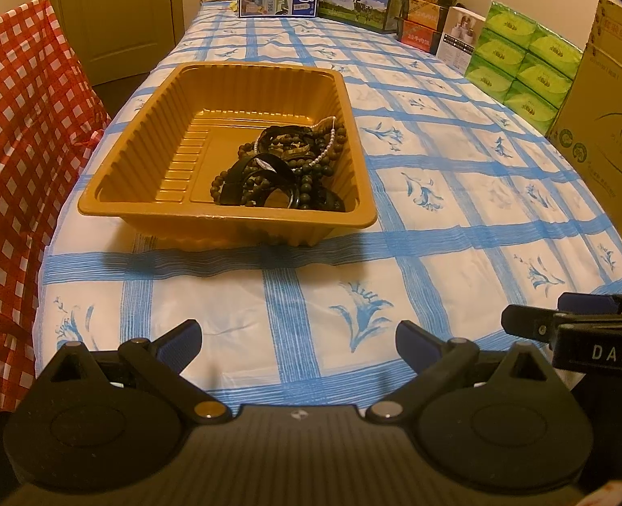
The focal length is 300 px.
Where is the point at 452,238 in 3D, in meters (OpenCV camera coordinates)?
(0.137, -0.014, 0.271)

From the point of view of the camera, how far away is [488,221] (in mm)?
294

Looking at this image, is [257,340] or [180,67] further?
[180,67]

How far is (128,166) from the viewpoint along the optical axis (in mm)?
213

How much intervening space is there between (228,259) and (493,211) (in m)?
0.294

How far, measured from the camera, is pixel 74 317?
0.572 ft

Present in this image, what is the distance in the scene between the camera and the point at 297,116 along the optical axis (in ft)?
1.208

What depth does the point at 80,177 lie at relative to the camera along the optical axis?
0.263 meters

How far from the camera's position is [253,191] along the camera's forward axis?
9.54 inches

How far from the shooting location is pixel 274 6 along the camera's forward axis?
773 mm

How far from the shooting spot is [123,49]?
134.2cm

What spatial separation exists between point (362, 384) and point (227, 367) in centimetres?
8.8

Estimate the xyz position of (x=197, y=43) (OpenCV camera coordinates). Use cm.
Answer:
(-27.3, -51.6, 57.0)

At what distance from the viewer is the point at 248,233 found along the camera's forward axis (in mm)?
217

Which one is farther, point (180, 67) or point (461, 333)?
point (180, 67)

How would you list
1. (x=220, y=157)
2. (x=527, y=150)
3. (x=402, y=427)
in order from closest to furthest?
(x=402, y=427) → (x=220, y=157) → (x=527, y=150)

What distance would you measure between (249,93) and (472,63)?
60.3 centimetres

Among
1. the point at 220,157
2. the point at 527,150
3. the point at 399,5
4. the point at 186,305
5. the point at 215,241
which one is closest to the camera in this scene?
the point at 186,305

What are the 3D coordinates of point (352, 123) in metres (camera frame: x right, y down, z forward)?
(0.039, -0.118, 0.258)

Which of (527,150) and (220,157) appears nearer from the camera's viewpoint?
(220,157)

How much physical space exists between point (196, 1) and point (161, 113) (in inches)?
69.29

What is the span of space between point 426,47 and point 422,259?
0.826 m

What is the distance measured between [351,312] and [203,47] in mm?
676
